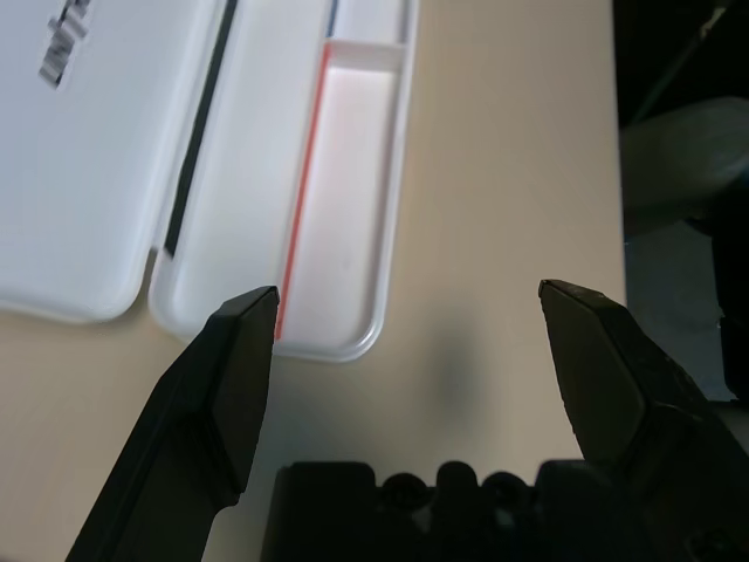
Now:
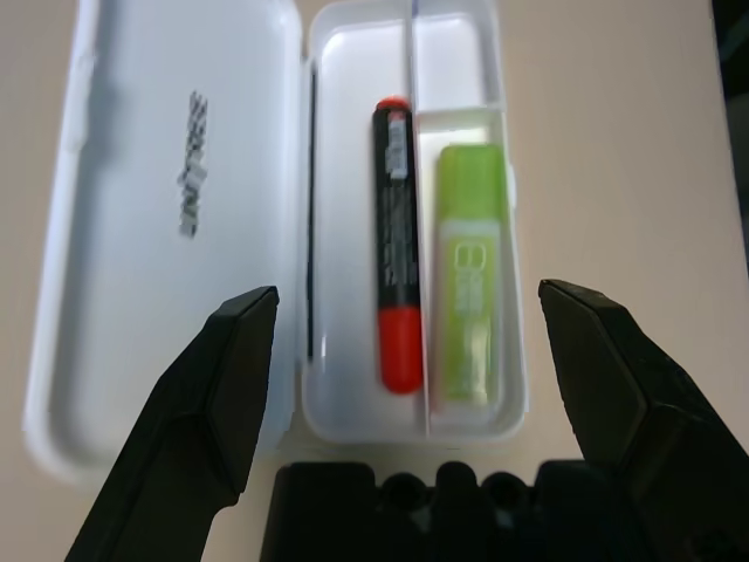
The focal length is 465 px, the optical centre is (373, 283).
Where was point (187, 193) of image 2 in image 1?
[57, 42]
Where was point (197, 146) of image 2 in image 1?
[79, 2]
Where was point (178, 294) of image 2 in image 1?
[31, 141]
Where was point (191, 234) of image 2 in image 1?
[54, 84]
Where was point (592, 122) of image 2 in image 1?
[493, 74]
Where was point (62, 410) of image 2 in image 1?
out of view
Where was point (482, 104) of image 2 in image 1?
[395, 44]
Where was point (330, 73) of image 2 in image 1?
out of view
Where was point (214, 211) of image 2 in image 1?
[92, 76]
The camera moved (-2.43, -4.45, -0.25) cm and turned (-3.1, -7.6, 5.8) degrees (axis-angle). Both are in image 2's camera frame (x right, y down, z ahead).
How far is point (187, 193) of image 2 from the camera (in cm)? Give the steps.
In image 1: (57, 42)
Lens distortion: small
Corrected for the turn = (57, 42) rotated by (3.1, 7.6, -5.8) degrees = (111, 59)
Parallax in y = 59 - 193 = -134 px
Pixels from centre = 59 - 283 = -224 px
Depth = (focal length × move down - pixels from centre × move ahead) / parallax = (465 × (-4.45) - (-224) × (-0.25)) / (-134) = (-2069.25 - 56) / (-134) = -2125.25 / (-134) = 15.9 cm
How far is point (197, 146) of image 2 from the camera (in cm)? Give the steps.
In image 1: (79, 2)
Lens distortion: small
Corrected for the turn = (79, 2) rotated by (3.1, 7.6, -5.8) degrees = (125, 17)
Parallax in y = 17 - 146 = -129 px
Pixels from centre = 17 - 283 = -266 px
Depth = (focal length × move down - pixels from centre × move ahead) / parallax = (465 × (-4.45) - (-266) × (-0.25)) / (-129) = (-2069.25 - 66.5) / (-129) = -2135.75 / (-129) = 16.6 cm
